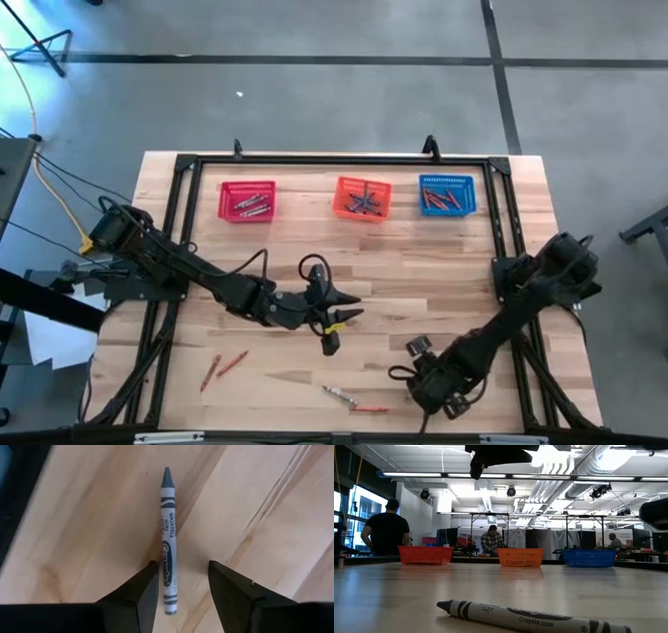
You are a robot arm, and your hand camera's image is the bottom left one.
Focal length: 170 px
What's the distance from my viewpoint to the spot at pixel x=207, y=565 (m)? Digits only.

0.113

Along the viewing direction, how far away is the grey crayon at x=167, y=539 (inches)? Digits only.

4.0

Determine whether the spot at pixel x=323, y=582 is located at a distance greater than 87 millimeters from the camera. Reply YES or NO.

YES

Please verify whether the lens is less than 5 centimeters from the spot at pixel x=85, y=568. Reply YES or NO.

NO

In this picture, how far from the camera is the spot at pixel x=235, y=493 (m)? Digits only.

0.106

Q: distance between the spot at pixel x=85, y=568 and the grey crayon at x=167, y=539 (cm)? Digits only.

6.2

